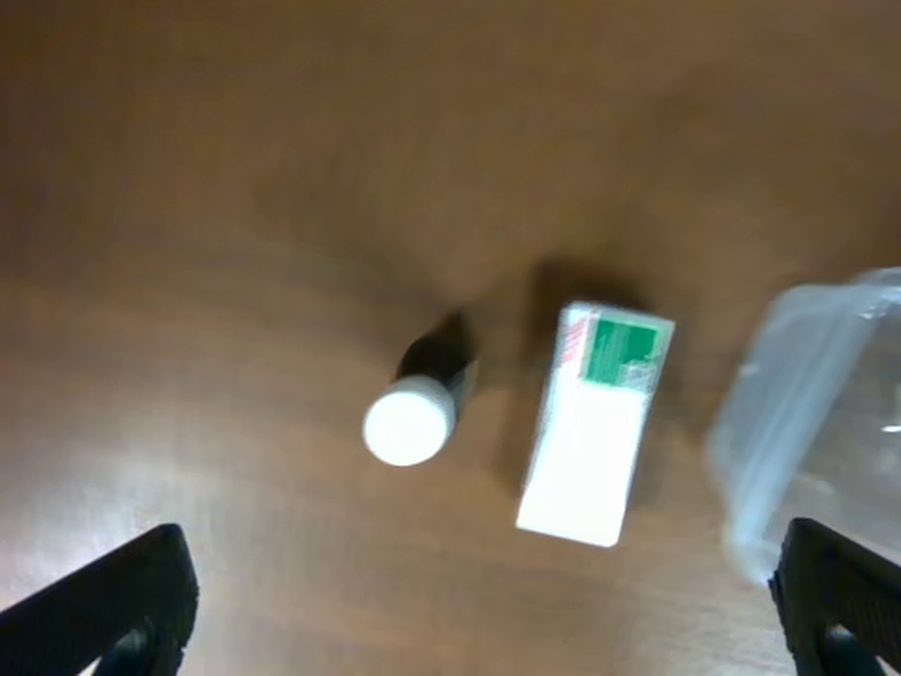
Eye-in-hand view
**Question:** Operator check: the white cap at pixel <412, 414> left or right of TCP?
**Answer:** Left, as far as I can tell.

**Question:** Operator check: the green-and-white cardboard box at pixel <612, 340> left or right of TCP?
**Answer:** Right, as far as I can tell.

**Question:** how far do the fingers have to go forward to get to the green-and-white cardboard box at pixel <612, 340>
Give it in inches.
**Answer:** Estimated 7.7in.

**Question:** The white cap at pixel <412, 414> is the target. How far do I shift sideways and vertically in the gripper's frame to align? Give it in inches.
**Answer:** Move 1.2in left and 2.0in down.

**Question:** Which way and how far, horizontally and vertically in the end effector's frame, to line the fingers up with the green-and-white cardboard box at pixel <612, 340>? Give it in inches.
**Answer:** The gripper should go 2.3in right and 2.3in down.

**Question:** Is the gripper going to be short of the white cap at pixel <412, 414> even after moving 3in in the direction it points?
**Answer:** Yes.

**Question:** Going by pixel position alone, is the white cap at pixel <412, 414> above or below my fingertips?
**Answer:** The white cap at pixel <412, 414> appears above the fingertips in the image.

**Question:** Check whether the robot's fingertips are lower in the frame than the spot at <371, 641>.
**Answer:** No.

